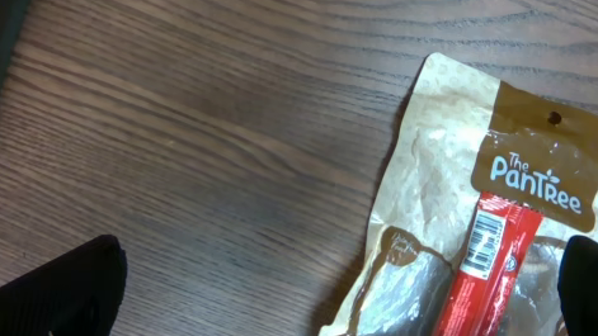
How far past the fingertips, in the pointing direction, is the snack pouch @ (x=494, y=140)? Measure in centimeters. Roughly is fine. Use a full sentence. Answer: The snack pouch @ (x=494, y=140) lies ahead of the gripper tips, along the gripper axis, by 12 centimeters.
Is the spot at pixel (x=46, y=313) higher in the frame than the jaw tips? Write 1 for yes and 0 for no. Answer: 0.
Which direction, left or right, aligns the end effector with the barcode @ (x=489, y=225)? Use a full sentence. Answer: The barcode @ (x=489, y=225) lies to the gripper's right.
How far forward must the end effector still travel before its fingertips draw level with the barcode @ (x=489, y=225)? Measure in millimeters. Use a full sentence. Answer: The approach depth from the fingertips to the barcode @ (x=489, y=225) is about 93 millimeters.
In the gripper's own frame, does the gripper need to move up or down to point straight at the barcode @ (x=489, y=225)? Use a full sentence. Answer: For pointing at the barcode @ (x=489, y=225), the required vertical shift in the gripper's own frame is down.
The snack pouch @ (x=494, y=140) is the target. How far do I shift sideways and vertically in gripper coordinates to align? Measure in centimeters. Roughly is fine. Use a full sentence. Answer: To line the gripper up with the snack pouch @ (x=494, y=140) in its own frame, it should move 8 centimeters to the right and 4 centimeters down.
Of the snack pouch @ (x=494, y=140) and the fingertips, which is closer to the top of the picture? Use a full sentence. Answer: The snack pouch @ (x=494, y=140) is closer to the top edge than the fingertips.
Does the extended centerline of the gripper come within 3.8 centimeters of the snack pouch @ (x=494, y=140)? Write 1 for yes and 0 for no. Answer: 0
